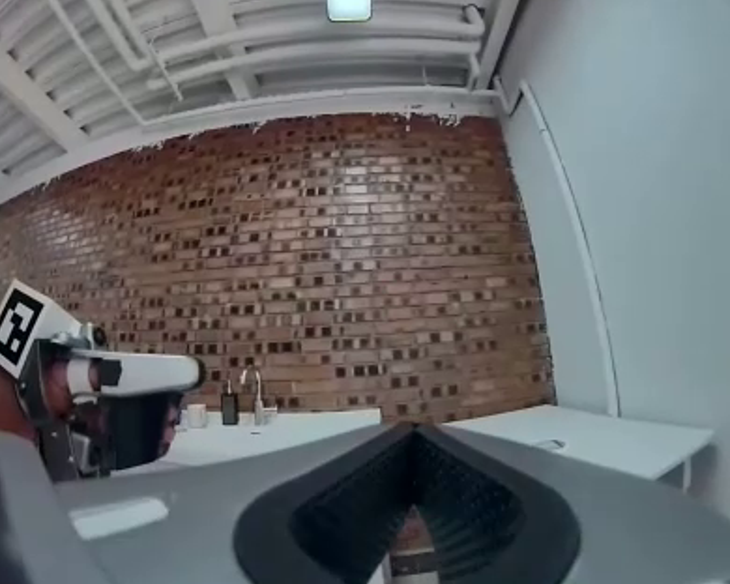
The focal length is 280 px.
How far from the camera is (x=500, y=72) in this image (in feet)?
4.517

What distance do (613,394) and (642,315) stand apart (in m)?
0.309

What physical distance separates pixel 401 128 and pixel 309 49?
684 millimetres

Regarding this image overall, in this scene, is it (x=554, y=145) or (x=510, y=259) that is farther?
(x=510, y=259)

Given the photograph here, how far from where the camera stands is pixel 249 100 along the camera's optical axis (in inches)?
59.54

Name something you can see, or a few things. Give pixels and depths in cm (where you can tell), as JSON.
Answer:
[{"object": "table", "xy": [609, 435], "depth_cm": 58.1}, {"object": "tape", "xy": [549, 444]}]

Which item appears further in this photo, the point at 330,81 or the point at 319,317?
the point at 330,81

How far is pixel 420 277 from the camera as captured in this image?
1.298m

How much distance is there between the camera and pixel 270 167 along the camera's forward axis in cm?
151.6

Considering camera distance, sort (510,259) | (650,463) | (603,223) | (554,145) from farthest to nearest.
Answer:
(510,259)
(554,145)
(603,223)
(650,463)

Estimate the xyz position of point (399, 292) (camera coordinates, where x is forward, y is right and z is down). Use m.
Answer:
(1.289, 0.157, 0.004)

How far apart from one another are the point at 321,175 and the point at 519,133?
3.663 ft

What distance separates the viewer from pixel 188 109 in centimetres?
189.6

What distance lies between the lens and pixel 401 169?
144.7 cm

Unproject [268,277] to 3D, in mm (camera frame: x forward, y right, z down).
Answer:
(1360, -463, -66)

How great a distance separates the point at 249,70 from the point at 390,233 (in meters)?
1.555

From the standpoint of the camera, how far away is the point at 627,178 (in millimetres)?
621

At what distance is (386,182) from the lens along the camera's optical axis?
1.433 m
